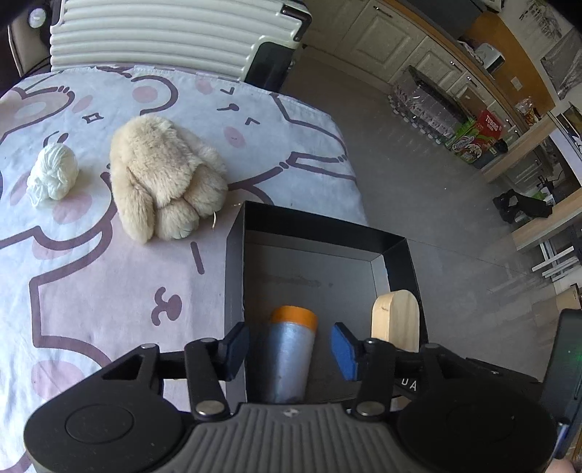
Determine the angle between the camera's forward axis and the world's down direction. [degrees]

About 39 deg.

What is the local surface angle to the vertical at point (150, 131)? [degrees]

About 83 deg.

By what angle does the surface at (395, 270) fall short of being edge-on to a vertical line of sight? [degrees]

About 0 deg.

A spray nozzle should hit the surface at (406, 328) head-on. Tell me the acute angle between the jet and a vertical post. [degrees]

About 10 deg.

